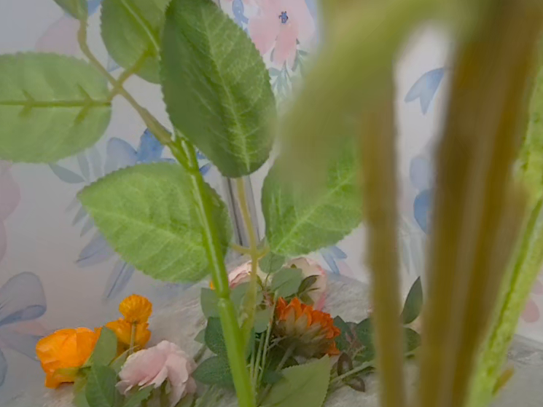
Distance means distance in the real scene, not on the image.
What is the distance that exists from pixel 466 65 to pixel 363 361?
0.500m

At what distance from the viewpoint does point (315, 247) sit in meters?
0.141

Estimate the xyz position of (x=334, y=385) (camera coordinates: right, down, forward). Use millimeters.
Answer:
(68, 185, 513)

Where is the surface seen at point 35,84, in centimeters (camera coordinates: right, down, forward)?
(-7.0, -3.3, 16.7)

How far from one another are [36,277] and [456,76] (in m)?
0.687

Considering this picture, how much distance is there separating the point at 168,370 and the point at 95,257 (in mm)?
250

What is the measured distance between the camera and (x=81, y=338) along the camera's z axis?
0.604 metres

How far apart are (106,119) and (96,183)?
0.068 ft

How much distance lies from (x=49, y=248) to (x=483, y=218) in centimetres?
68.1

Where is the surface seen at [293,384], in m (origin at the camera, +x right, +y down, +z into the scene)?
(0.024, 0.177, 0.501)

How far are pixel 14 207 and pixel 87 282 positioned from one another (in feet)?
0.435

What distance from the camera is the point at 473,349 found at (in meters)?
0.079

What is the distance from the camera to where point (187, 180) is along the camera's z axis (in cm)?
16.5

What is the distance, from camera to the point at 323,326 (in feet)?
1.744

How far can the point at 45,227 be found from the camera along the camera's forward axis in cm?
66.4

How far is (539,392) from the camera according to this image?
17.79 inches

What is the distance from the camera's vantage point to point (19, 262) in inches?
25.55

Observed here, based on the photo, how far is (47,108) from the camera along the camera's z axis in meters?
0.167
